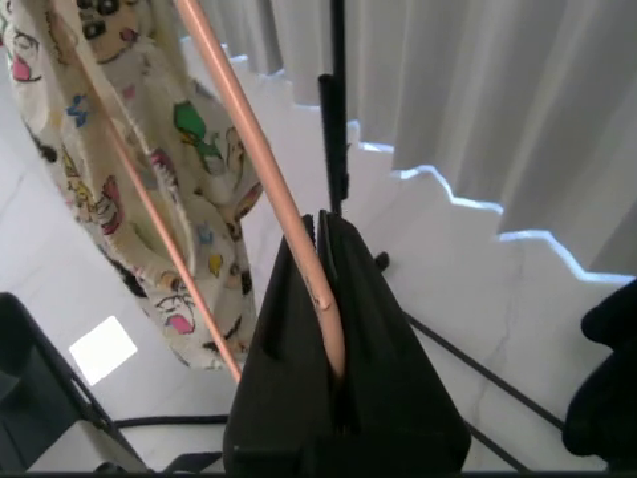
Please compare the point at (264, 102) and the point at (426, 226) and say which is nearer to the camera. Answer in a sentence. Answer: Between the point at (264, 102) and the point at (426, 226), the one more in the foreground is the point at (426, 226).
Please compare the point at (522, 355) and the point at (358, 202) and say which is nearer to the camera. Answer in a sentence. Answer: Between the point at (522, 355) and the point at (358, 202), the one more in the foreground is the point at (522, 355).
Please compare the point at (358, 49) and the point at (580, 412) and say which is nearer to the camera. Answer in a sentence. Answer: Between the point at (358, 49) and the point at (580, 412), the one more in the foreground is the point at (580, 412).
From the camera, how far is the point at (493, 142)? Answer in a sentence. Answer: In this image, the depth of the point at (493, 142) is roughly 4 feet.
